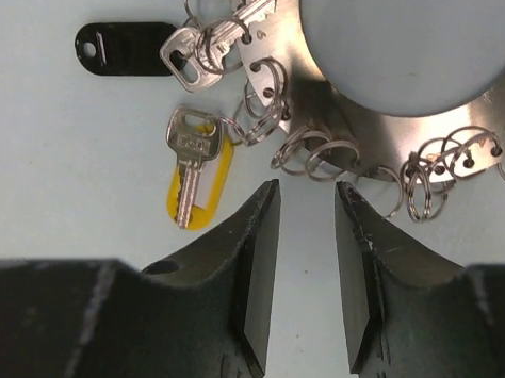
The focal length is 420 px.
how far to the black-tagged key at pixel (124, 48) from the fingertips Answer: 9.6 centimeters
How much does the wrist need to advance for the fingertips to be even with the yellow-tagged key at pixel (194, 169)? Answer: 2.2 centimeters
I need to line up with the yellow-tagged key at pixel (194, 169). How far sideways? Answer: left by 4.8 centimeters
